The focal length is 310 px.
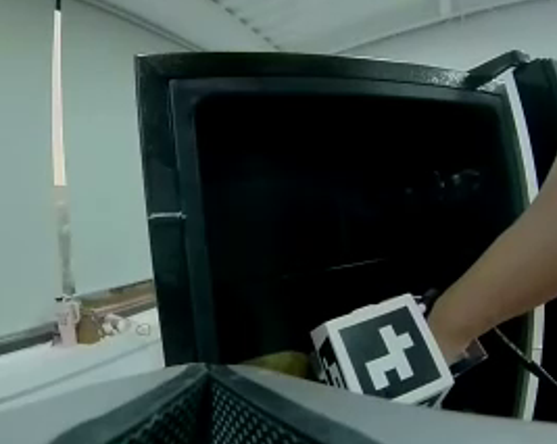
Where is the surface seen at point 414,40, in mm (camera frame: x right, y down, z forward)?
(1440, -1788, 2934)

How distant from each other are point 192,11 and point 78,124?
1.388 meters

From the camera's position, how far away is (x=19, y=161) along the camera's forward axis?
119.8cm

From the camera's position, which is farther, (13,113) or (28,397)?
(13,113)

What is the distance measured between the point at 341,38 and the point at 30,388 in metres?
3.804

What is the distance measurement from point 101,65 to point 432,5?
3046 millimetres

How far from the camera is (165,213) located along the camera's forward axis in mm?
171

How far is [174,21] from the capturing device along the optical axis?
2149mm

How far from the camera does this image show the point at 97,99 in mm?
1622

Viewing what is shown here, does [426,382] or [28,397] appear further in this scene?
[28,397]

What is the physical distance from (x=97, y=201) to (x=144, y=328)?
0.797 meters

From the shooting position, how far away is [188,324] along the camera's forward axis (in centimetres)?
17.3

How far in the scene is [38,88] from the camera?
1280mm

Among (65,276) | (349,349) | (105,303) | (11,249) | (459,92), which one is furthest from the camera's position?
(105,303)

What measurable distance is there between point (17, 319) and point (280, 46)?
3566 mm

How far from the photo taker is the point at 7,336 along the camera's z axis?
1.097 meters

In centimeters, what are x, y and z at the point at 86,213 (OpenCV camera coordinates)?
(-107.8, -4.5, 156.2)

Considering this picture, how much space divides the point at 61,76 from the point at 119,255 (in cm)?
115.2

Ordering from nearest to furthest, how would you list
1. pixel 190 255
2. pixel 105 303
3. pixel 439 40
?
1. pixel 190 255
2. pixel 105 303
3. pixel 439 40

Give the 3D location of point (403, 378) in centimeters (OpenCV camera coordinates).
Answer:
(8.1, 9.5, 18.7)

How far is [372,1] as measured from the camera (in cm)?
267.4

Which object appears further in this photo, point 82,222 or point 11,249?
point 82,222

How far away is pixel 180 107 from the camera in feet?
0.582
